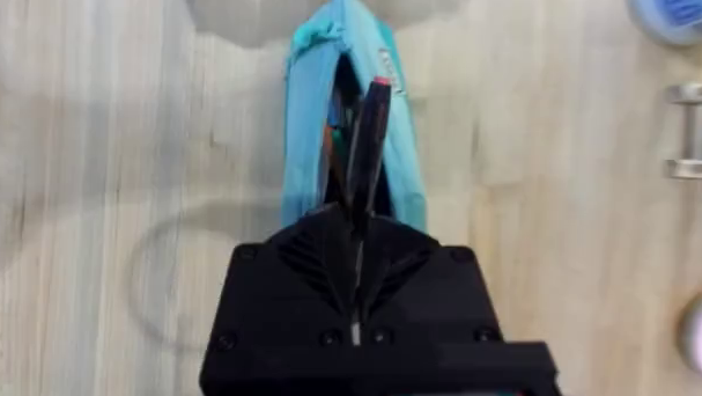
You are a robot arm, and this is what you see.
- Distance of the spot at pixel <501, 151> from the lens? [mm] Format: JSON
- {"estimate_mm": 358}
- How far is the spot at pixel <545, 46> away from the spot at pixel <120, 73>? [mm] Format: JSON
- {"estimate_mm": 340}
- Estimate the real-world distance between the spot at pixel <483, 56> and the spot at pixel <490, 290>. [mm] Format: JSON
- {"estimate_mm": 198}
- What is the distance between the camera and the spot at pixel <123, 347>? [mm] Format: JSON
- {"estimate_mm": 318}
- What's the distance from my viewpoint to the spot at pixel <483, 56>? [mm] Format: JSON
- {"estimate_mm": 351}
